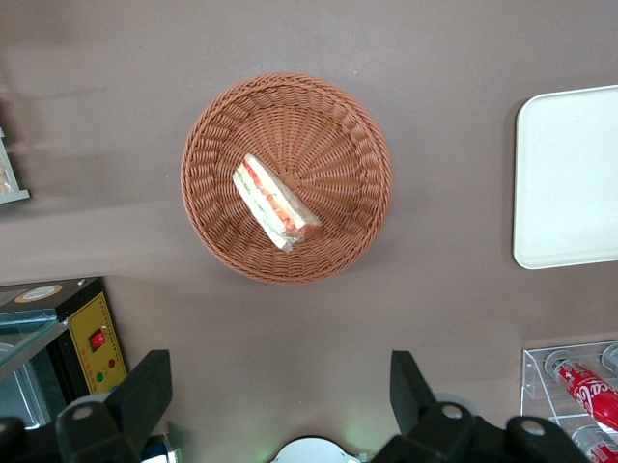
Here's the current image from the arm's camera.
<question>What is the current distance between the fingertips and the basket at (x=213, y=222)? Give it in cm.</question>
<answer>42.2 centimeters</answer>
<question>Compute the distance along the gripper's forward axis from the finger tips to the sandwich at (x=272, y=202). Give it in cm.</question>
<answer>33.0 centimeters</answer>
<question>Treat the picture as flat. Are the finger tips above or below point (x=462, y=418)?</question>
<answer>above</answer>
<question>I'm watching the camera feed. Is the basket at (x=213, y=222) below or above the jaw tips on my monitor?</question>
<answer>above</answer>
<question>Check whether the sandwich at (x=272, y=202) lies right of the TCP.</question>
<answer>no</answer>
